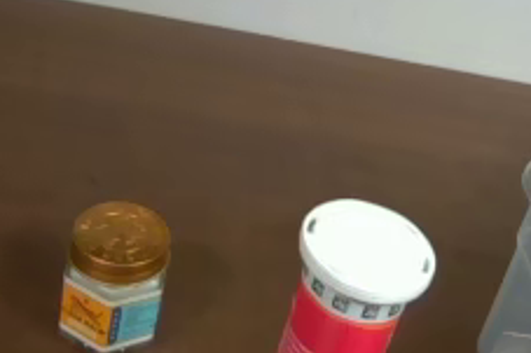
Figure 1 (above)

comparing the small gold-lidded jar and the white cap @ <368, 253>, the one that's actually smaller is the white cap.
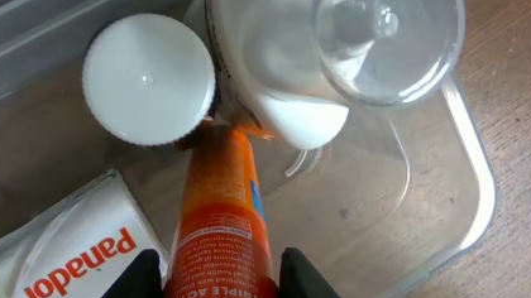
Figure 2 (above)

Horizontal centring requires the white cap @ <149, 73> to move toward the right.
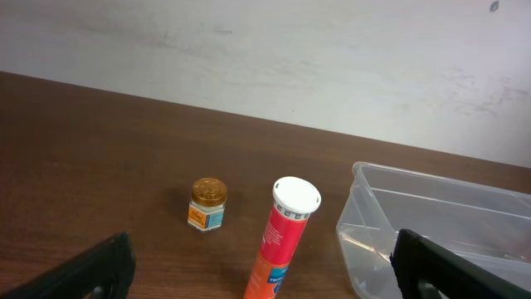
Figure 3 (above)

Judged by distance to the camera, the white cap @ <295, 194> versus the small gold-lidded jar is closer.
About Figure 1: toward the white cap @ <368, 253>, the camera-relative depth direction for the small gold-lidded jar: closer
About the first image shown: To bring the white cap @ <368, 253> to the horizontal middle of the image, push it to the left.
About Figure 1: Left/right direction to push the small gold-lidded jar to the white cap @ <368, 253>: right.
